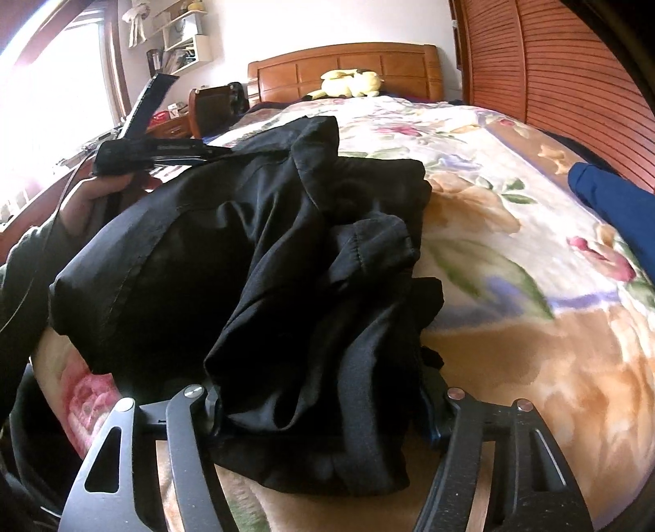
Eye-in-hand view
- lens-to-point (240, 77) distance: 151.7 cm
- point (348, 425) camera depth: 7.4 cm
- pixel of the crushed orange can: no crushed orange can in this image
- floral blanket pixel: (512, 254)
